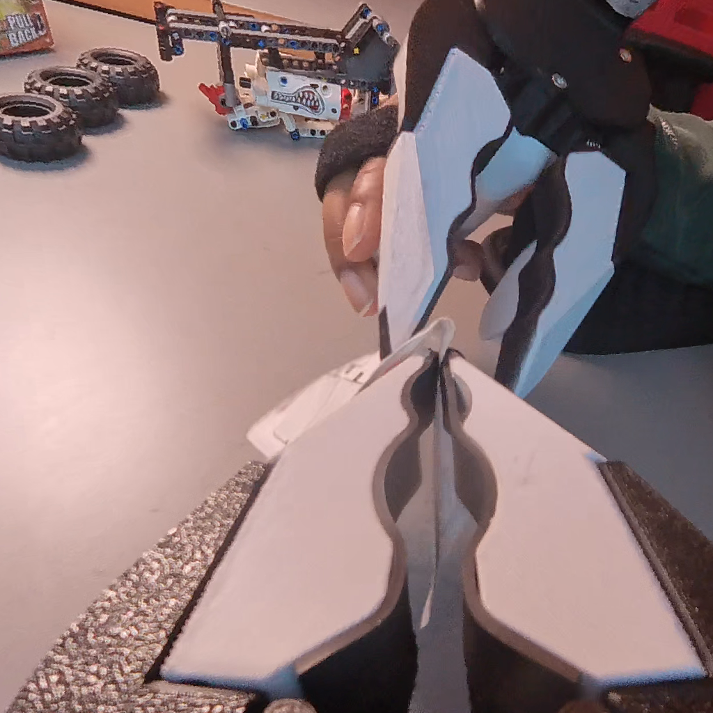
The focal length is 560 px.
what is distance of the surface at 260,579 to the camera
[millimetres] I'd estimate 76 mm.
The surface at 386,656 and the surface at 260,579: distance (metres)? About 0.020 m, straight-line.
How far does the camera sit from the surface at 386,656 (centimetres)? About 6.8 cm.
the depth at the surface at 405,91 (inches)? Roughly 6.5 in.
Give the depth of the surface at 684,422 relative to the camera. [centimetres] That's 28.8 cm.
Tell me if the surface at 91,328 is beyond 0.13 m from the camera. yes
